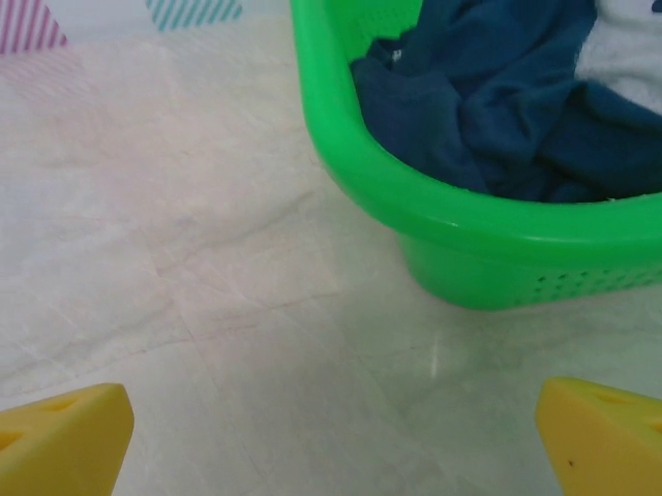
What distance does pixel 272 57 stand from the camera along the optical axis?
0.334 m

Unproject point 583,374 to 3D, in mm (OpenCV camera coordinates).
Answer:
(101, 49, 157)

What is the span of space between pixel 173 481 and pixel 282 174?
0.547 feet

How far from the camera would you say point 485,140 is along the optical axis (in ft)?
0.584

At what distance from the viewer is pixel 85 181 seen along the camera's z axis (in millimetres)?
264

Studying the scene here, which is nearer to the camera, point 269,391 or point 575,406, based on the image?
point 575,406

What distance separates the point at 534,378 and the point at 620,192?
0.276 feet

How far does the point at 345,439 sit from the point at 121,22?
0.427m

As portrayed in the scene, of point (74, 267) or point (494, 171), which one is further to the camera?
point (74, 267)

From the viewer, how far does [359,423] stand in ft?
0.514

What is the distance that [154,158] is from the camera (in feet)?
0.888

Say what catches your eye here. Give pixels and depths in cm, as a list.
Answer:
- navy cloth [486, 102]: 18.7 cm

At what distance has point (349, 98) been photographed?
4.71 inches

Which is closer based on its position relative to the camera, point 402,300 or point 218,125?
point 402,300

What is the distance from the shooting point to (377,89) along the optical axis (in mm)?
220

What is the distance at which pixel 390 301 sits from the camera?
18.7 cm

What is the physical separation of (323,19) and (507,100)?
94 mm

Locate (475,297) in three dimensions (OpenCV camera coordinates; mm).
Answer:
(60, 19, 164)
